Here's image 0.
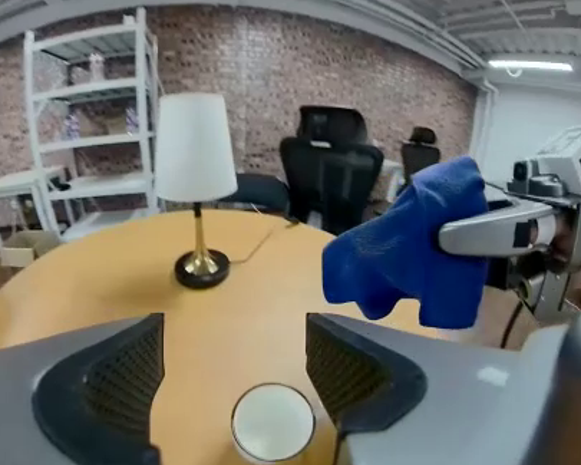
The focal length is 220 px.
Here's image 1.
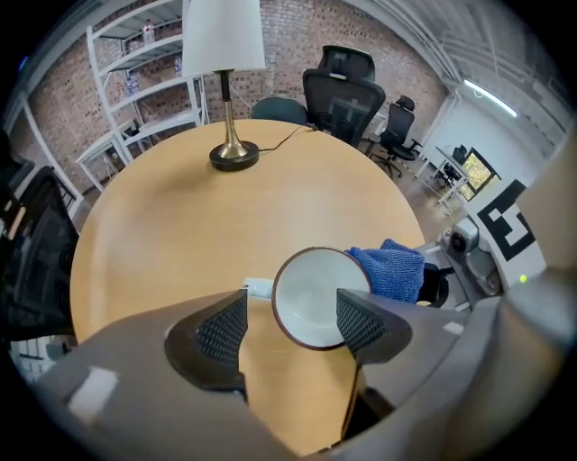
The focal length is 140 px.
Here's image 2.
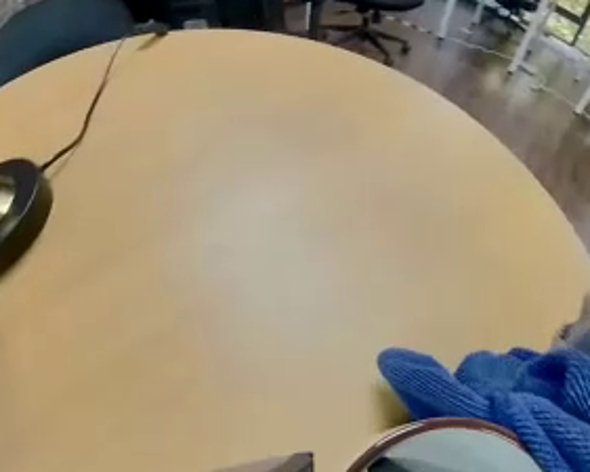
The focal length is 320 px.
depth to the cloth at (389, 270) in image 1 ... 9.5 cm
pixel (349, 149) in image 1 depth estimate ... 44.8 cm
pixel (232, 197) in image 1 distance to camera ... 25.4 cm
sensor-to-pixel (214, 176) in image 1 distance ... 28.4 cm
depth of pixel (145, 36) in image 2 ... 47.5 cm
